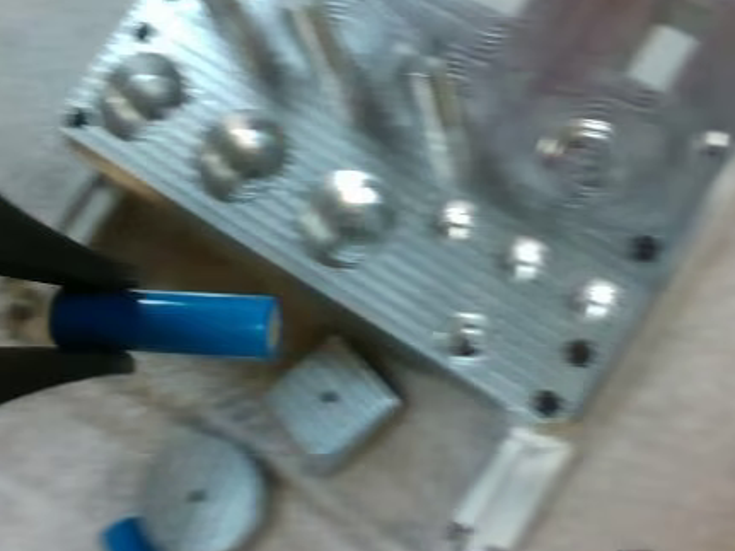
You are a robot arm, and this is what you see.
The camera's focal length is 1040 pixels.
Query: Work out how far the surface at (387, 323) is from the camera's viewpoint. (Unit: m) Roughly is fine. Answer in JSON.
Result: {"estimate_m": 0.38}
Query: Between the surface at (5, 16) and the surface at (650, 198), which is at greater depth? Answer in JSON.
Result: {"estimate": "surface at (5, 16)"}
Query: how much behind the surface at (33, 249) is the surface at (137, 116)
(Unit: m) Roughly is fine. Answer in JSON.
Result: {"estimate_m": 0.17}
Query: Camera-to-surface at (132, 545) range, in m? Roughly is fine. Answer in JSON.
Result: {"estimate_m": 0.42}
